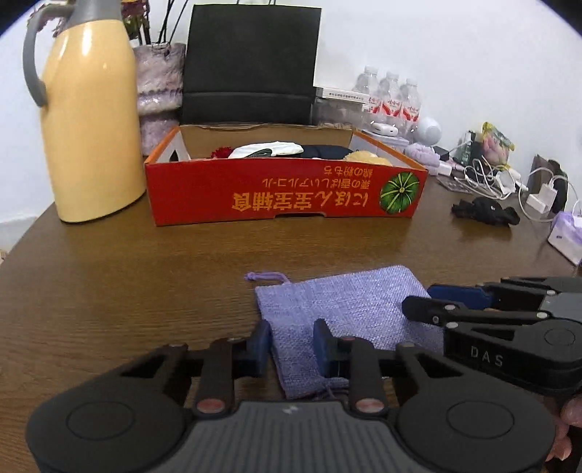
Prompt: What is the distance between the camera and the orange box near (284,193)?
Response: 27.2 cm

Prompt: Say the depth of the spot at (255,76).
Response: 42.4 cm

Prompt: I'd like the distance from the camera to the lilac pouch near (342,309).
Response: 19.1 cm

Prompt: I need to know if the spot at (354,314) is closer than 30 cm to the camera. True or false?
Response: True

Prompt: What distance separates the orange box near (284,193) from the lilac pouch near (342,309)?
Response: 14.0 cm

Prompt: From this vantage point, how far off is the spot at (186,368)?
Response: 8.9 cm

